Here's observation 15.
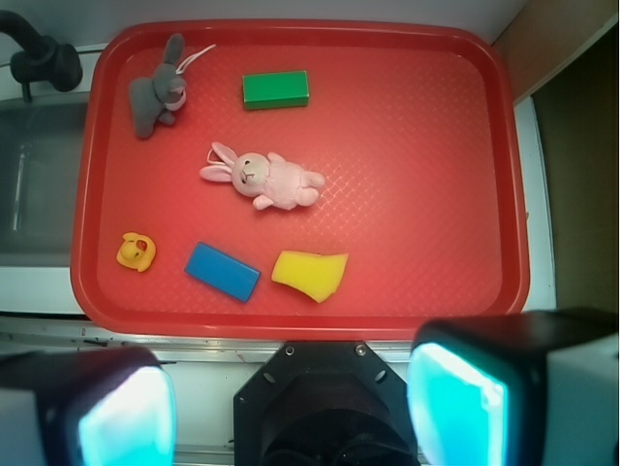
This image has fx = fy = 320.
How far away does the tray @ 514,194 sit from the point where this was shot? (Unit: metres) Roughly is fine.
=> 0.29
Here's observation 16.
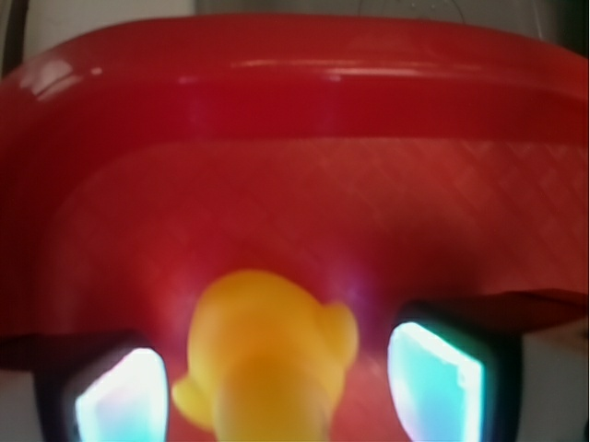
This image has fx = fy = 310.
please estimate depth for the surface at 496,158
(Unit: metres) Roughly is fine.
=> 0.08
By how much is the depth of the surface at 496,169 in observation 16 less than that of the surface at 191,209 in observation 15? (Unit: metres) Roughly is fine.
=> 0.22
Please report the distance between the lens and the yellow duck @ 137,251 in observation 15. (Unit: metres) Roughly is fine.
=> 0.28
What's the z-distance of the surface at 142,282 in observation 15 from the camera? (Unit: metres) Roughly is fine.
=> 0.29
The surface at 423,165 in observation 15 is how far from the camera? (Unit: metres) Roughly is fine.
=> 0.30
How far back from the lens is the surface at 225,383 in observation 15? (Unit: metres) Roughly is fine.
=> 0.28
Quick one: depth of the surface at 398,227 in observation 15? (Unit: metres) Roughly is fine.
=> 0.29
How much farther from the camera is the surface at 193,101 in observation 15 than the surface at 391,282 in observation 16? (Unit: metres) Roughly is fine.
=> 0.23
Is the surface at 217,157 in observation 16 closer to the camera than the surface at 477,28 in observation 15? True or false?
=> True.
